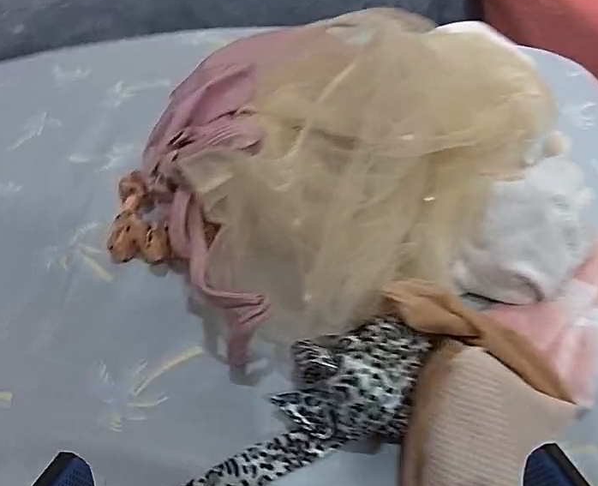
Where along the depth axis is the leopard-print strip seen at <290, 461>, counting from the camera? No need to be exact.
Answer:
18cm
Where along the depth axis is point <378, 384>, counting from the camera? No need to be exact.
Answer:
17cm
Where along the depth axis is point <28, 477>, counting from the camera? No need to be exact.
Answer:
18cm
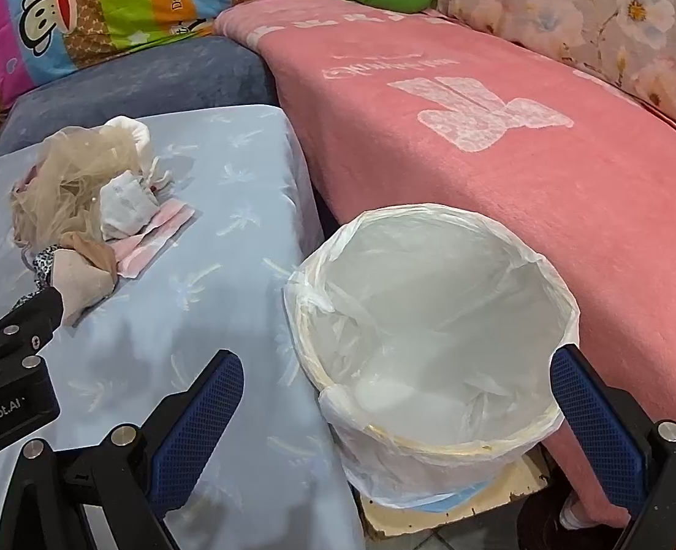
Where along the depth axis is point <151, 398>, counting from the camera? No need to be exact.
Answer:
25cm
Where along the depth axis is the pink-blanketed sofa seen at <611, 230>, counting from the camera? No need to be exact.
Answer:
33cm
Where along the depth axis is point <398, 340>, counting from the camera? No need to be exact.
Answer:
50cm
